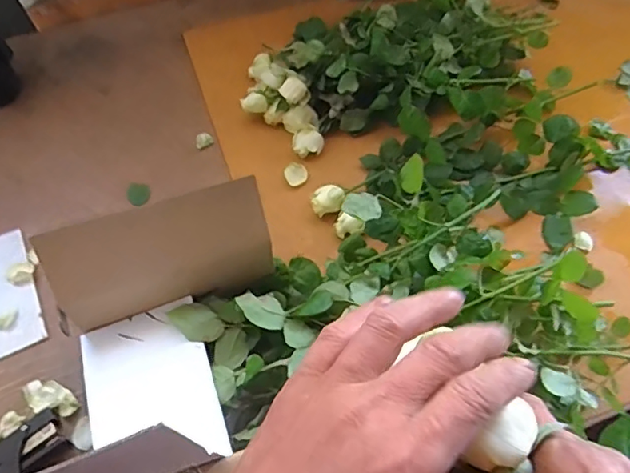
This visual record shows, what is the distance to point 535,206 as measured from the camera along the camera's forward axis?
2.460 feet

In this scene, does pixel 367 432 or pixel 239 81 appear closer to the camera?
pixel 367 432

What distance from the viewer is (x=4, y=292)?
2.219ft

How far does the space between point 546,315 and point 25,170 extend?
705 mm

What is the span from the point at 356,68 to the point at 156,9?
1.403ft

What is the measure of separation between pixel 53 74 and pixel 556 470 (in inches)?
34.74

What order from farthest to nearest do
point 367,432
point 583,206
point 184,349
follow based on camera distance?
1. point 583,206
2. point 184,349
3. point 367,432

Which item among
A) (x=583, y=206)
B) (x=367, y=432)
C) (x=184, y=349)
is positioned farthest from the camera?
(x=583, y=206)

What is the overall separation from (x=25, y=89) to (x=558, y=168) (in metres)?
0.820

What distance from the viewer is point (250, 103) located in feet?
2.618

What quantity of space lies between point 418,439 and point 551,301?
1.356 feet

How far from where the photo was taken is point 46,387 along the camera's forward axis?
0.627 m

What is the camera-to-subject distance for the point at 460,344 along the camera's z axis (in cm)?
23.9

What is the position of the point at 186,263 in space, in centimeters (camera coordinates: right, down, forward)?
(-12.6, 2.7, 52.1)

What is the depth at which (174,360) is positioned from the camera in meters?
0.520

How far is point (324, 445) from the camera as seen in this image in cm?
21.1

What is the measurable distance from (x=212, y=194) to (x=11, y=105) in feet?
1.748

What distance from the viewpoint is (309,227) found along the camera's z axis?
73.3 centimetres

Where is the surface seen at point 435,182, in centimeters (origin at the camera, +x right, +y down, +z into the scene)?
(16.8, -7.5, 75.0)

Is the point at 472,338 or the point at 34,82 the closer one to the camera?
the point at 472,338

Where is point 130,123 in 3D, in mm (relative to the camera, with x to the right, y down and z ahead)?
(-277, -169, 790)

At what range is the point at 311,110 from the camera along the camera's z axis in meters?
0.800
